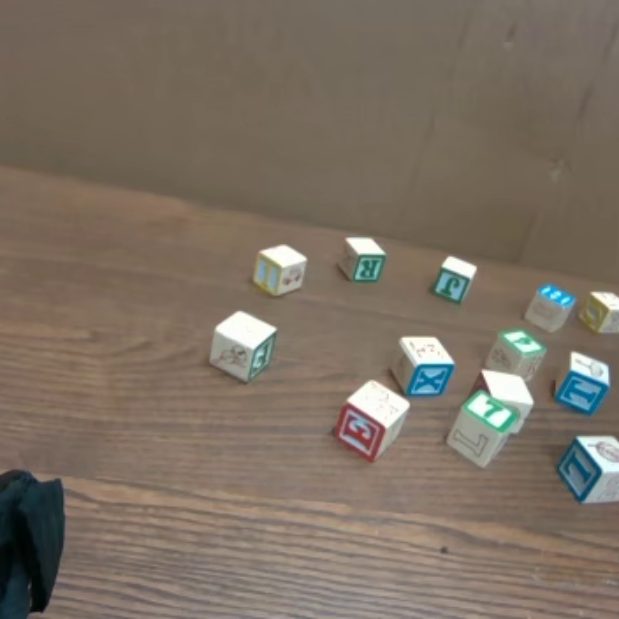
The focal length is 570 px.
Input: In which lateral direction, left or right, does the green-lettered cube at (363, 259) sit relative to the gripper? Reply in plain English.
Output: Measured against the claw, the green-lettered cube at (363, 259) lies right.
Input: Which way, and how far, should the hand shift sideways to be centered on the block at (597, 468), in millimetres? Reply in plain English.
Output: Taken left-right from the claw, the block at (597, 468) is located 163 millimetres to the right.
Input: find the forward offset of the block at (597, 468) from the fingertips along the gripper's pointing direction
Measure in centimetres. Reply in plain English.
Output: Ignoring sideways offset, the block at (597, 468) is ahead of the fingertips along the gripper's pointing direction by 19.0 centimetres.
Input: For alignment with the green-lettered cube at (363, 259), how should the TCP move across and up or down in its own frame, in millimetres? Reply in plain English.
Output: The alignment correction needed for the green-lettered cube at (363, 259) in the gripper's own frame is 35 millimetres to the right and 117 millimetres down.
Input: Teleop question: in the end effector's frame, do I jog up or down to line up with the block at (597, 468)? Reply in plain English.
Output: To aim directly at the block at (597, 468), the end effector must shift, in its own frame, down.
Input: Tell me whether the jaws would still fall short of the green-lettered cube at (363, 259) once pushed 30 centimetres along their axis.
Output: yes
